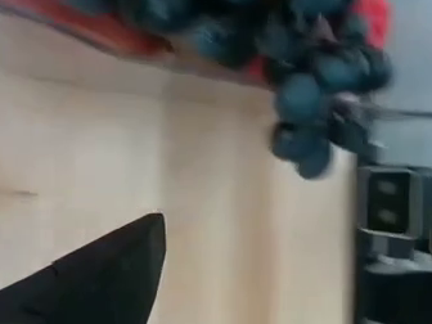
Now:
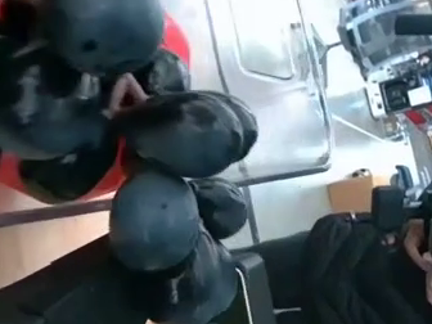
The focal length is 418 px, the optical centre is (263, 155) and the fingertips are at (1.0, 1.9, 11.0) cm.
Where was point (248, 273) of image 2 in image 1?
[417, 178]
